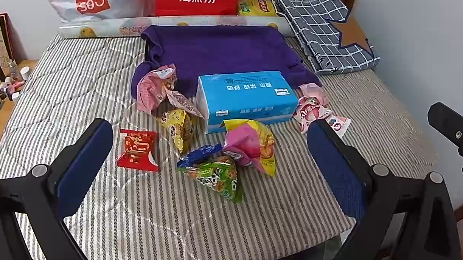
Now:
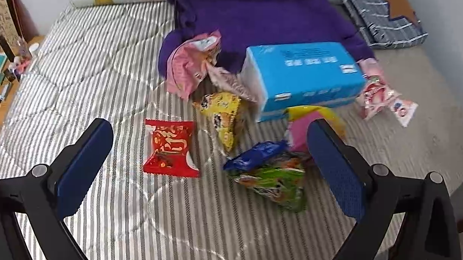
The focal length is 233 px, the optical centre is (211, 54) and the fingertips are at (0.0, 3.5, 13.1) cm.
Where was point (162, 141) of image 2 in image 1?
[131, 143]
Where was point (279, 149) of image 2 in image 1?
[215, 149]
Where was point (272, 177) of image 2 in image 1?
[208, 168]
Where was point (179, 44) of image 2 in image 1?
[146, 73]
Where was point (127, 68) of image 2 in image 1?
[107, 91]
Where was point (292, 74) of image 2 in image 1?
[232, 96]
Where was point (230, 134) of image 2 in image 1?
[181, 140]
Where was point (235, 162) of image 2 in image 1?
[184, 159]
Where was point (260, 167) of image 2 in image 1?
[201, 163]
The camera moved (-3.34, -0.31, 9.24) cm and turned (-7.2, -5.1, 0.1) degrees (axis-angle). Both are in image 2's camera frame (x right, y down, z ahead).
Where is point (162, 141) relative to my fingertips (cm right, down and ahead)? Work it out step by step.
In image 1: (131, 143)
Lens distortion: too large to triangulate
Depth ≈ 22.3 cm
Right of the camera ≈ -5.0 cm
Down from the camera ≈ 9.0 cm
Offset = (right, down, depth) - fingertips = (-5.0, 9.0, 22.3) - (0.0, 3.5, 13.1) = (-5.0, 5.5, 9.2) cm
Between the fingers? no
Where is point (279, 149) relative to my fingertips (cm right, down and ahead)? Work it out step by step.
In image 1: (215, 149)
Lens distortion: too large to triangulate
Depth ≈ 19.9 cm
Right of the camera ≈ 6.4 cm
Down from the camera ≈ 8.9 cm
Offset = (right, down, depth) - fingertips = (6.4, 8.9, 19.9) - (0.0, 3.5, 13.1) = (6.4, 5.4, 6.8) cm
Between the fingers? no
